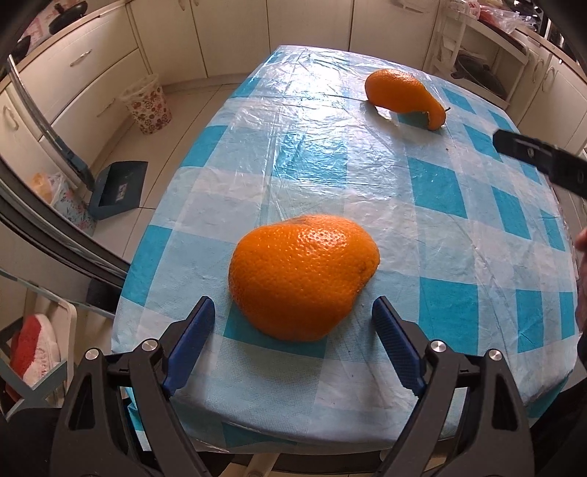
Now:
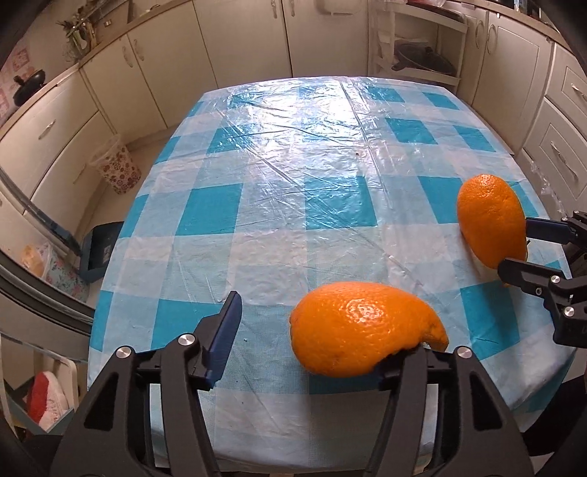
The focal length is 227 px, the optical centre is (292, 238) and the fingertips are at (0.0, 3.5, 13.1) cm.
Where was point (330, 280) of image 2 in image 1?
[435, 257]
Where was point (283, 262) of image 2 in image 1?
[397, 230]
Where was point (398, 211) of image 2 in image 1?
[480, 211]
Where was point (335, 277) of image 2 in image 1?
[439, 256]
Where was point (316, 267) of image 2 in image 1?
[425, 242]
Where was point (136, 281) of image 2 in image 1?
[210, 220]
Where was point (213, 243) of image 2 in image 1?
[322, 194]
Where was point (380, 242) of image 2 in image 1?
[469, 233]
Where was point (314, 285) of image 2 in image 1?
[424, 259]
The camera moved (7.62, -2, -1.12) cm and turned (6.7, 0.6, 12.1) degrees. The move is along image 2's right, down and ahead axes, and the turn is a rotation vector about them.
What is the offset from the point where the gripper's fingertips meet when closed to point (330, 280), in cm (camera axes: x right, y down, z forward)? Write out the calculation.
Match in image 1: (435, 257)
Lens distortion: too large to triangulate
Estimated depth ≈ 14.5 cm
Right of the camera = (x − centre x) × depth ÷ focal length = (330 − 292) × 14.5 ÷ 227 = 2.4 cm
Down from the camera = (y − centre y) × depth ÷ focal length = (280 − 238) × 14.5 ÷ 227 = 2.7 cm
From the fingertips = (right, down, depth) − fingertips = (2.4, 2.7, 14.5) − (0.0, 3.5, 13.1) = (2.4, -0.8, 1.4) cm
Would the fingertips close on that exact spot? no
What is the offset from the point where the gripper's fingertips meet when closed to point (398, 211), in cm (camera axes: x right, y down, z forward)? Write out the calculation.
Match in image 1: (480, 211)
Lens distortion: too large to triangulate
Estimated depth ≈ 16.9 cm
Right of the camera ≈ 8.7 cm
Down from the camera ≈ -2.2 cm
From the fingertips = (right, down, depth) − fingertips = (8.7, -2.2, 16.9) − (0.0, 3.5, 13.1) = (8.7, -5.7, 3.8) cm
Would the fingertips close on that exact spot? no
